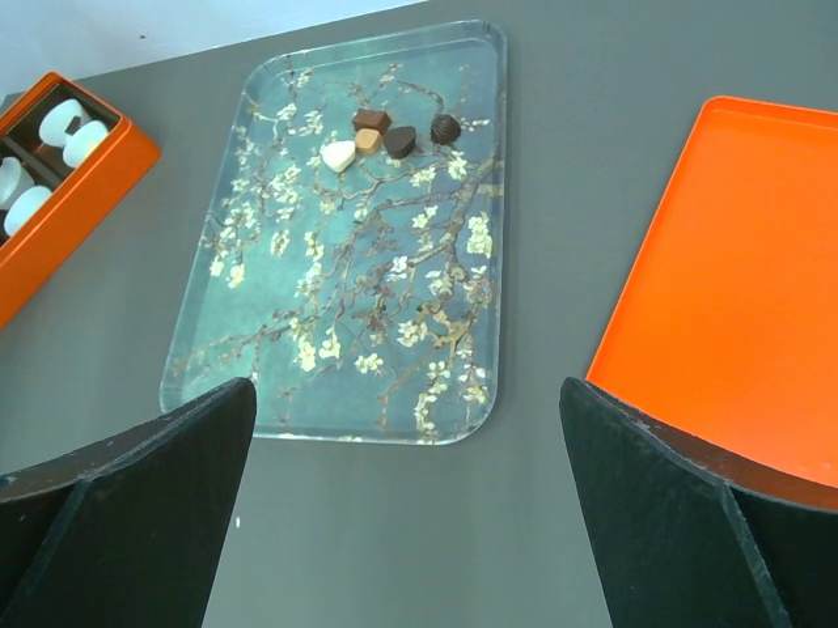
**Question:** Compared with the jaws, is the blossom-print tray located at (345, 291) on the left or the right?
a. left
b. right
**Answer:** a.

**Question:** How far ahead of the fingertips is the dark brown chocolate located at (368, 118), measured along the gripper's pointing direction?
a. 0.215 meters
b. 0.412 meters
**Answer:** b.

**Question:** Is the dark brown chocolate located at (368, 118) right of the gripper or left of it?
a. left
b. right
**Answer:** a.

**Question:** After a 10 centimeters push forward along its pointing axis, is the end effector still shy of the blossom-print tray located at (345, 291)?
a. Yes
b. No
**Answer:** a.

